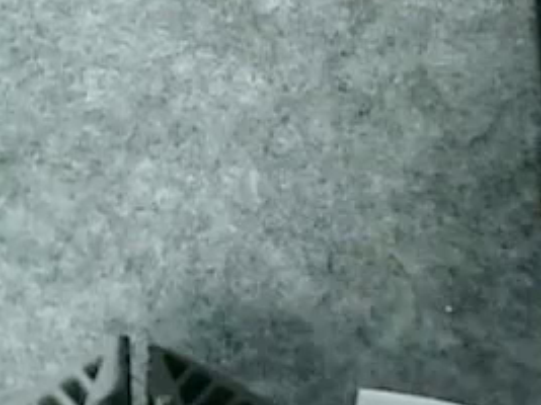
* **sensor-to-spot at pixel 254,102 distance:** 16.9 cm
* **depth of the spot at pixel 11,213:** 15.9 cm
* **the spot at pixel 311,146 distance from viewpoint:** 16.7 cm
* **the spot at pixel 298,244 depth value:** 16.2 cm
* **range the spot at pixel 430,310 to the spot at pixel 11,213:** 7.5 cm
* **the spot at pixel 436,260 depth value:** 16.3 cm
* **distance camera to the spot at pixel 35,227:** 15.9 cm
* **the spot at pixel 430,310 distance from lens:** 16.0 cm
